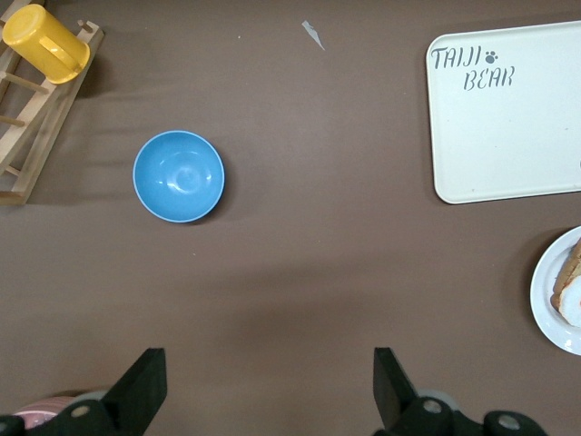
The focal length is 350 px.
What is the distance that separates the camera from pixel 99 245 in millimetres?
577

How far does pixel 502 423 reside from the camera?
94 millimetres

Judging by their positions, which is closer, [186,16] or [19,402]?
[186,16]

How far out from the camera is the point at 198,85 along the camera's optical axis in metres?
0.555

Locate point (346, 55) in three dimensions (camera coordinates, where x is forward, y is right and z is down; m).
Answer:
(0.553, 0.084, -0.263)

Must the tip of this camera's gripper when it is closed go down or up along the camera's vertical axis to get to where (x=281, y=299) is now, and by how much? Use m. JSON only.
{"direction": "down", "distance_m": 0.067}

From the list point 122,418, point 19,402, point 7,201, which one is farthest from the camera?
point 19,402

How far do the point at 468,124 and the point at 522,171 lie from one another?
0.386 ft

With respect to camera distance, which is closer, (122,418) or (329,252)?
(122,418)

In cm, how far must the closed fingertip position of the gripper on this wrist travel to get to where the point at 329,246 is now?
42.2

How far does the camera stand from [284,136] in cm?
56.4

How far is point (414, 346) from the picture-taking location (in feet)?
1.957

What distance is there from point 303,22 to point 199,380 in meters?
0.612

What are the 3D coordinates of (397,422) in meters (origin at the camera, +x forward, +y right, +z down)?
(0.099, 0.029, 0.057)

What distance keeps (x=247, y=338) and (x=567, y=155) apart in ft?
1.993

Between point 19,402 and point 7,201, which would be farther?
point 19,402

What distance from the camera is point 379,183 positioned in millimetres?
572

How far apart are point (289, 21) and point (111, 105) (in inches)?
12.30

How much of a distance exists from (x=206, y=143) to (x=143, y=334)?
1.109 ft

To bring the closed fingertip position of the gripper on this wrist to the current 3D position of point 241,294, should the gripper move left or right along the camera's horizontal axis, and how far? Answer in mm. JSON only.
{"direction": "left", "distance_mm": 77}

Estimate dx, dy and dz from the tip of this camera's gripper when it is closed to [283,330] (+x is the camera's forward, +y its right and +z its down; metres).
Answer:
(0.428, -0.006, 0.120)

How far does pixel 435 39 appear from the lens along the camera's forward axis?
551 mm

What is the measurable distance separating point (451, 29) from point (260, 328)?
572mm

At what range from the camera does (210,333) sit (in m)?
0.591

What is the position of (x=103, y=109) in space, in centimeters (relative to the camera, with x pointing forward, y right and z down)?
(55.7, -30.4, -18.0)

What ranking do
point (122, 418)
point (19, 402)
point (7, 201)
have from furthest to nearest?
point (19, 402), point (7, 201), point (122, 418)

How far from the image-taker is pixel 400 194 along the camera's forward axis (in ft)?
1.882
